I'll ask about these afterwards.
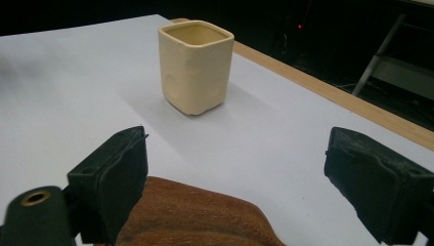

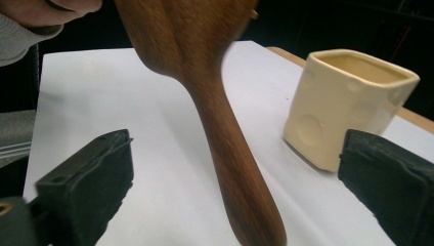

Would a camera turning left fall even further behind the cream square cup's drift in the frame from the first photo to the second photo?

yes

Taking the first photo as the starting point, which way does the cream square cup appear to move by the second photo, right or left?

right

